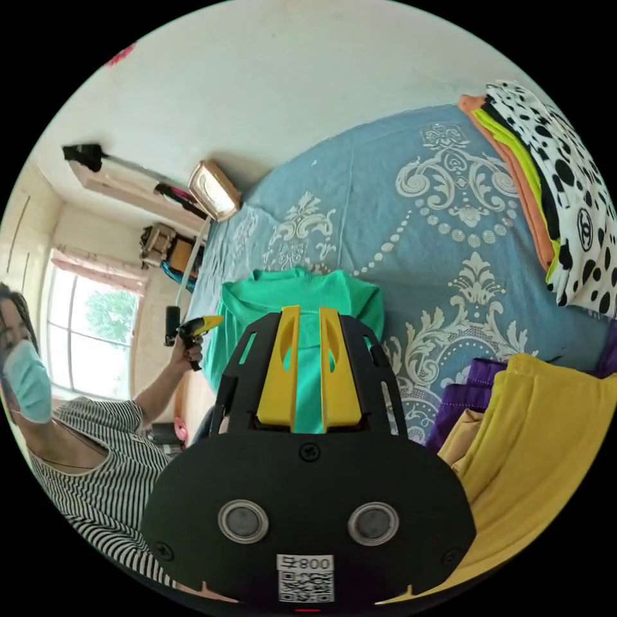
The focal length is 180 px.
For point 444,278 and point 184,424, whose distance to the camera is larger? -> Farther: point 184,424
From where this photo was taken, how far away is point 215,223? Give it in cm. -> Approximately 115.5 cm.
Which object lies further away from the lens, point 296,169 or point 396,326? -> That's point 296,169.
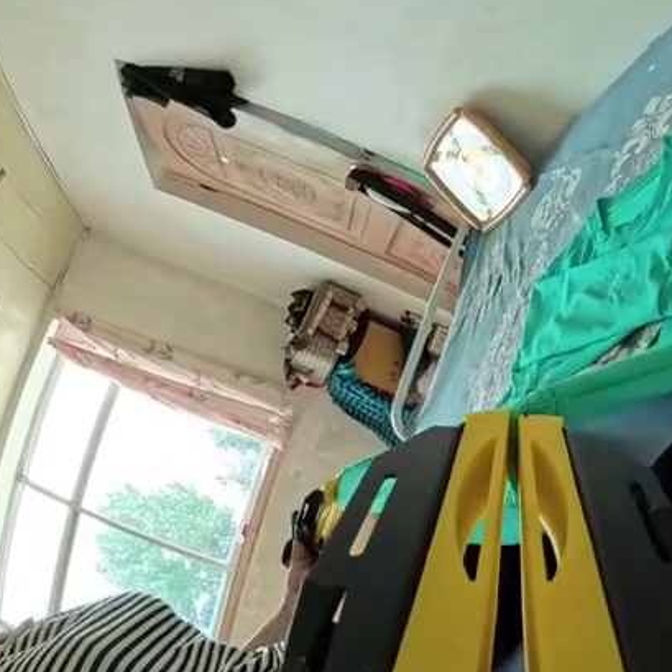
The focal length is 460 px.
For point 493,299 and point 324,342, whose distance to the camera is larger? -> Farther: point 324,342
From where this photo was taken, how far away is point 314,35? Give it in cm. -> Approximately 151.5 cm.
Which object lies further away from the lens, point 362,220 or point 168,206? -> That's point 168,206.
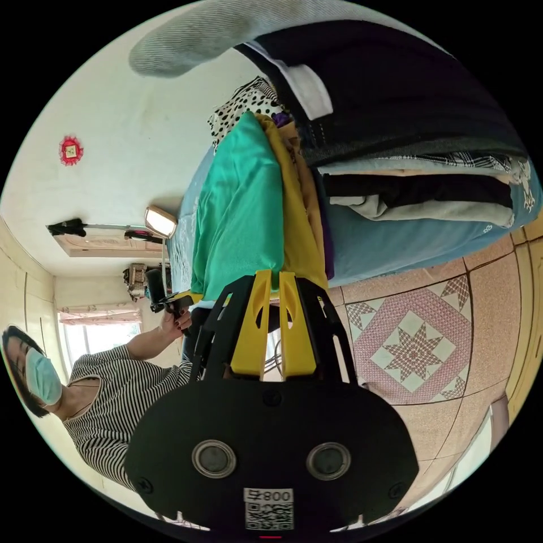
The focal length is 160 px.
For point 135,235 and point 340,234, whose distance to the camera is larger? -> Farther: point 135,235
From where this photo was taken, how far away is point 165,238? Give it in cm. -> Approximately 170.7 cm.
Which object lies further away from the lens, point 401,350 or point 228,356? -> That's point 401,350.
